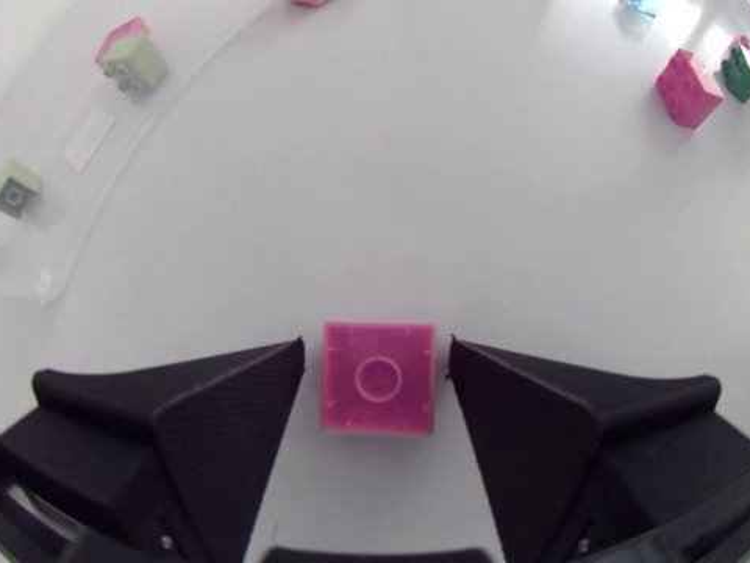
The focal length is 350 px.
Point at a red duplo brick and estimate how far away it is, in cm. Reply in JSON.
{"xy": [378, 377], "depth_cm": 9.5}
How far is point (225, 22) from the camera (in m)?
0.18
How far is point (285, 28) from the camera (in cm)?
16.7
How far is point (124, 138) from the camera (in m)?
0.16
